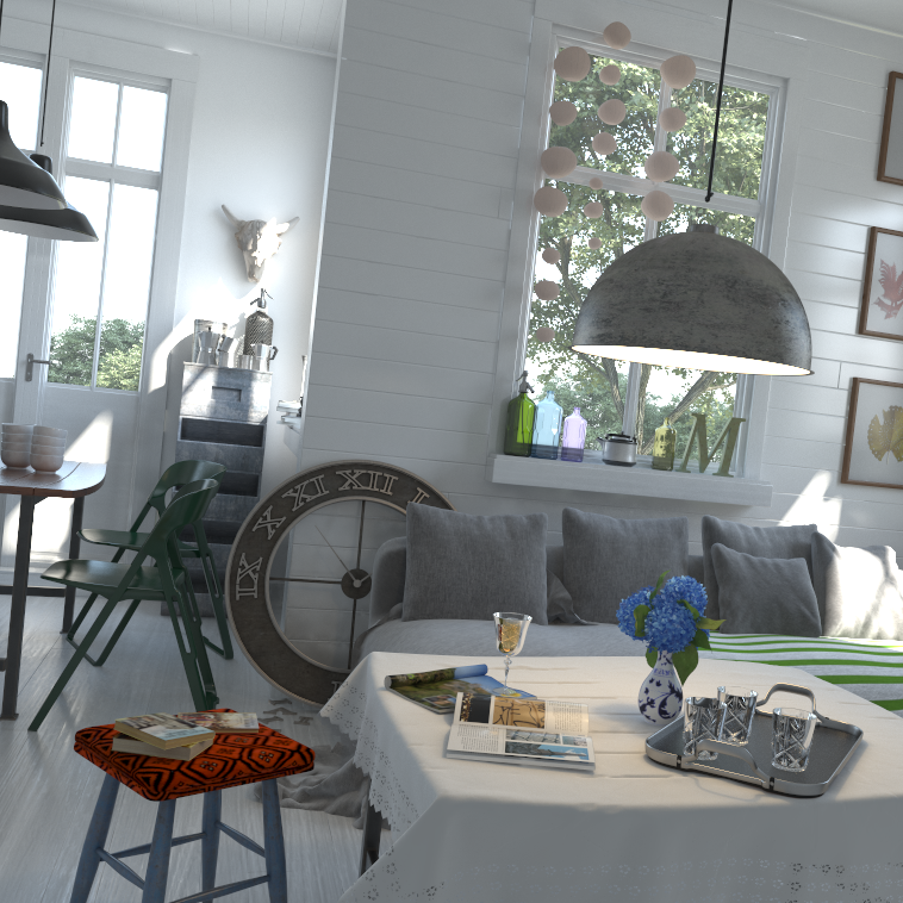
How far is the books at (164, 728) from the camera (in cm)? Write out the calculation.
Opposite edges: (115, 722), (213, 736)
True size ≈ 23.0 cm
Size in pixels = √((213 − 115)² + (736 − 722)²) = 99 px
Focal length ≈ 1060 px
Distance = focal length × true size / size in pixels = 1060 × 23.0 / 99 = 246.3 cm
